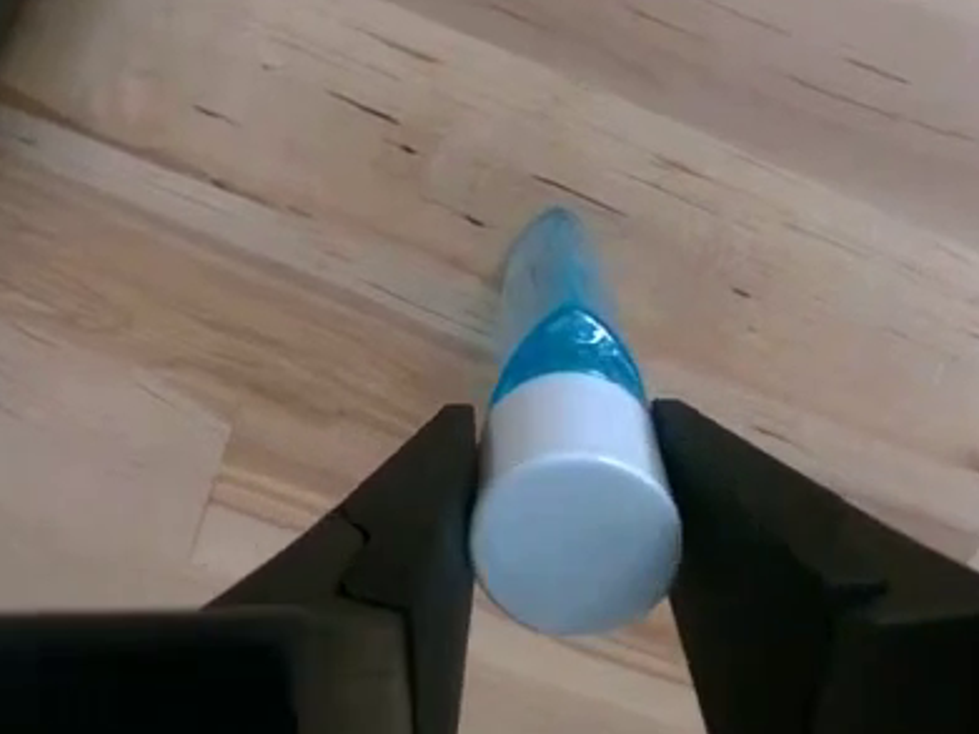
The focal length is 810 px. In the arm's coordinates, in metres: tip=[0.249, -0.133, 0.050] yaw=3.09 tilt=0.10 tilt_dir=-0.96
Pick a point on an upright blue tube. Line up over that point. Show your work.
Upright blue tube: pixel (559, 439)
Where the gripper would land: (573, 430)
Gap right in the image ≈ -0.003 m
Gap up in the image ≈ 0.011 m
Image right, in the arm's axes = (cos(yaw), sin(yaw)) = (cos(3.09), sin(3.09)) = (-0.999, 0.052)
Image up, in the arm's axes = (-sin(yaw), cos(yaw)) = (-0.052, -0.999)
Move = gap right × image right + gap up × image up = -0.003 × (-0.999, 0.052) + 0.011 × (-0.052, -0.999) = (0.002, -0.011) m
Target = tip + move = (0.249, -0.133) + (0.002, -0.011) = (0.251, -0.144) m
Length of the move = √(0.002² + (-0.011)²) = 0.011 m
Lined up before the move (within 0.02 m)? 0.011 < 0.02, so yes
